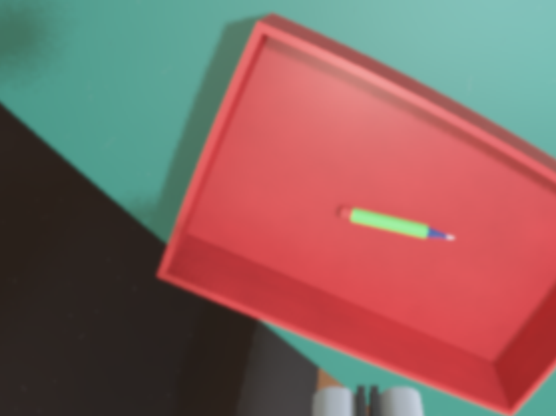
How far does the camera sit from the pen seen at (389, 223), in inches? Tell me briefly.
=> 15.8 inches from the camera.
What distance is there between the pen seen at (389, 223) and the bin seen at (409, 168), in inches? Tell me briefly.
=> Around 1.7 inches.
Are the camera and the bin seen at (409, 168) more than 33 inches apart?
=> No
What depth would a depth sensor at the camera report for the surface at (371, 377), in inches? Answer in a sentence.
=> The camera is 18.8 inches from the surface at (371, 377).
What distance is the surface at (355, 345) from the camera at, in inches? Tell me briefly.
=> Close to 15.5 inches.
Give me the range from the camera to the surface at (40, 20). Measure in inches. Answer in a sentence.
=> It's about 14.8 inches away.
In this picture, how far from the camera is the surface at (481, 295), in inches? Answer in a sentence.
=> That's 16.8 inches.
